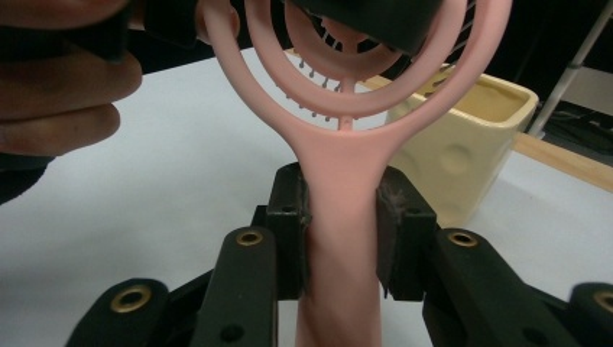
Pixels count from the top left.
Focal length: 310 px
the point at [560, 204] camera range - 11.7in.
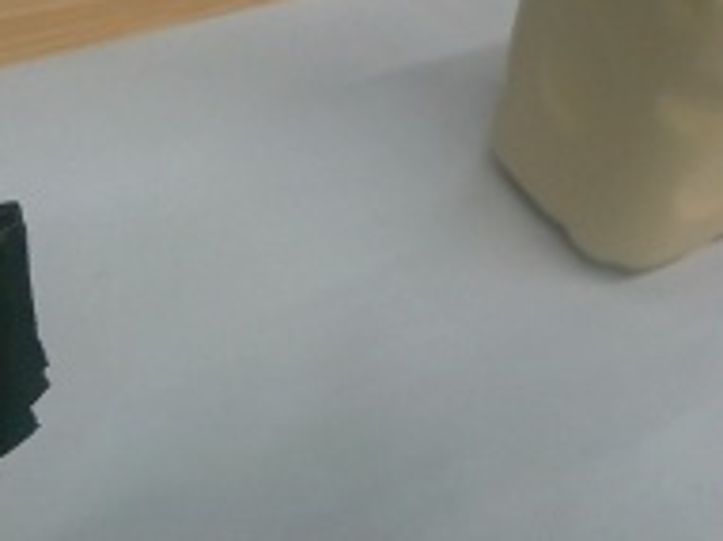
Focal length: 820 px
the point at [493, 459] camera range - 9.1in.
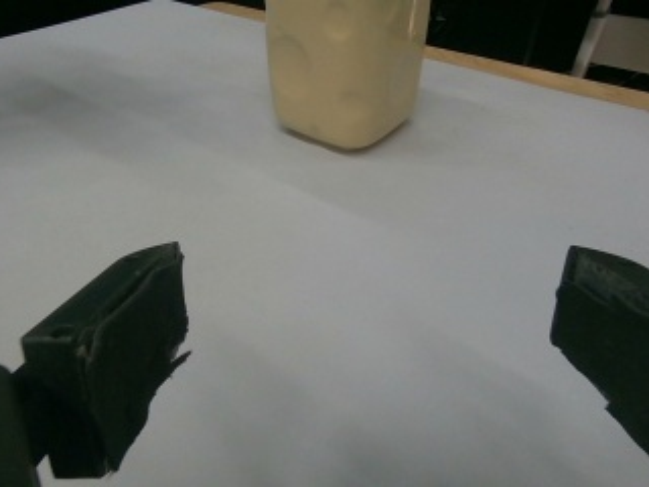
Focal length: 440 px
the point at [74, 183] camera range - 10.6in.
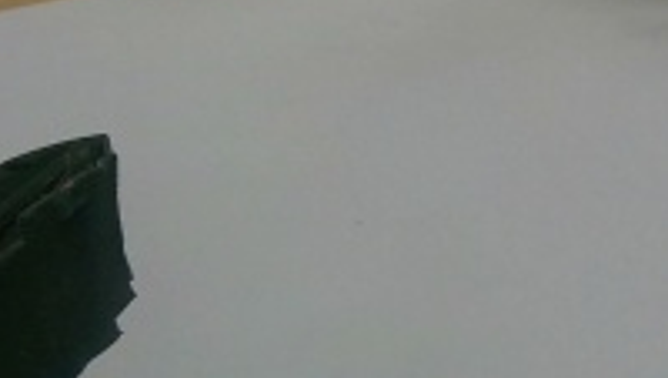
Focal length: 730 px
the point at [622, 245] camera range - 8.6in.
